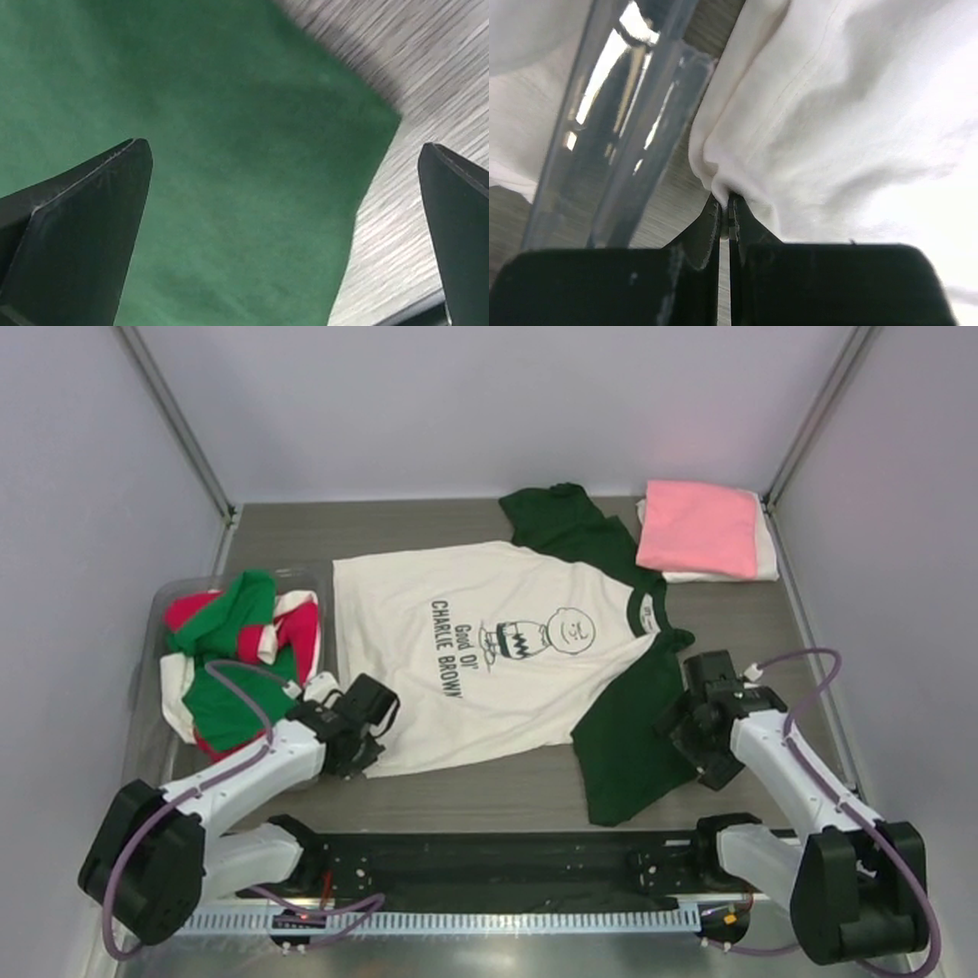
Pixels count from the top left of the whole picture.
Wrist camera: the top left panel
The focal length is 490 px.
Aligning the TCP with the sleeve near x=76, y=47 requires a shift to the left.
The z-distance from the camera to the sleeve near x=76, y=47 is 15.9 cm.
